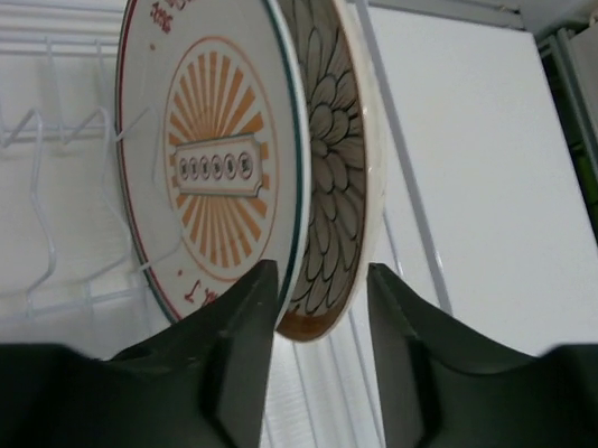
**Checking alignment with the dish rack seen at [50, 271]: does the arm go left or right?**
Left.

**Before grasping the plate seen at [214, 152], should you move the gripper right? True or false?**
False.

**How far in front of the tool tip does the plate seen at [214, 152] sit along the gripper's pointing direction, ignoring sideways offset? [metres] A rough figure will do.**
~0.08m.

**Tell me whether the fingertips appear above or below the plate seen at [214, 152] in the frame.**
Below.

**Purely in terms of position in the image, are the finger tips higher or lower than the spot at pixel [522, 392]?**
Higher.

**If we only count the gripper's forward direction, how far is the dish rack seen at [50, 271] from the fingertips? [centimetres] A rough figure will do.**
~7cm.

